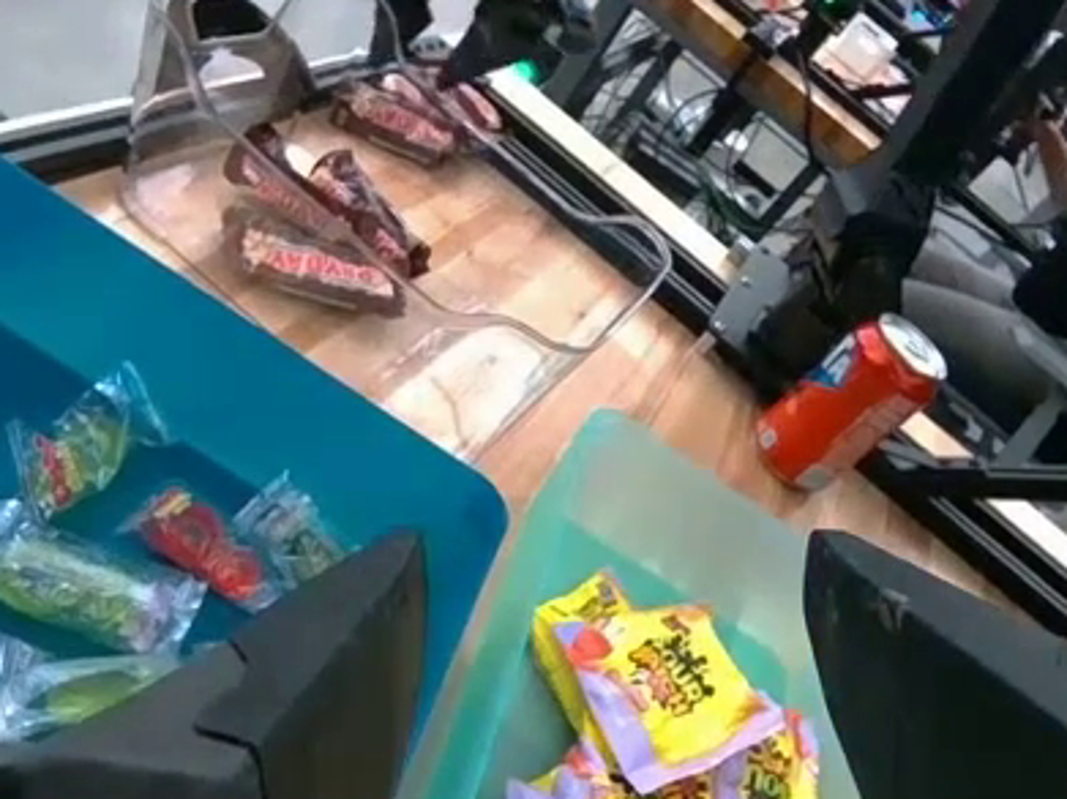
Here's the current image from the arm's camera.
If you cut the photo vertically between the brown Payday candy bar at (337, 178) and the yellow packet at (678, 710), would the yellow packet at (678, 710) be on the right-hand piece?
yes
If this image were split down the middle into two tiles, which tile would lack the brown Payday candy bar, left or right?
right
